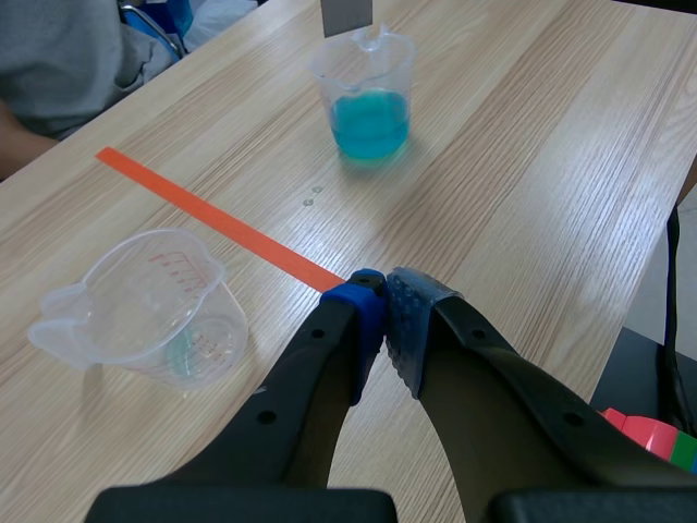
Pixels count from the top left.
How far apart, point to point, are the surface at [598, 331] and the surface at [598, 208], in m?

Around 0.119 m.

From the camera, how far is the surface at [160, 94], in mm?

Around 536 mm.

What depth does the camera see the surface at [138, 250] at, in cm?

Around 28.4 cm.

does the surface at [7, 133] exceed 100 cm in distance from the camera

Nope.

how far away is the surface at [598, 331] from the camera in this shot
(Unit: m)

Around 0.303 m.

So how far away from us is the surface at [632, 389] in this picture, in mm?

Around 487 mm.

